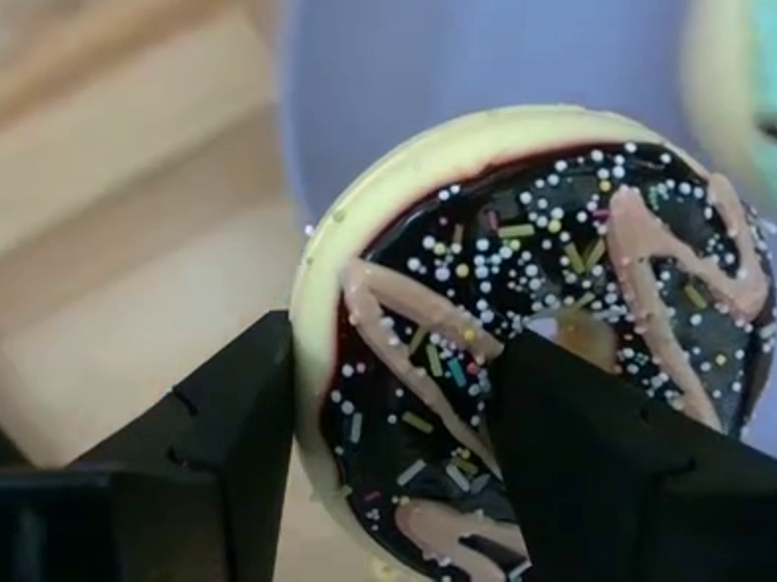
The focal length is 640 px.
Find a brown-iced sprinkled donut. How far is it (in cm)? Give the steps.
Location: (536, 216)
Edge pixels: (304, 462), (730, 185)
Apparent size = √((730 - 304)² + (462 - 185)²) = 508 px
True size ≈ 7.5 cm
Distance from the camera = focal length · true size / apparent size = 640 · 7.5 / 508 = 9.4 cm
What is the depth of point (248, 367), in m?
0.081
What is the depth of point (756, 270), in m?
0.097
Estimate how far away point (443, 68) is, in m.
0.147
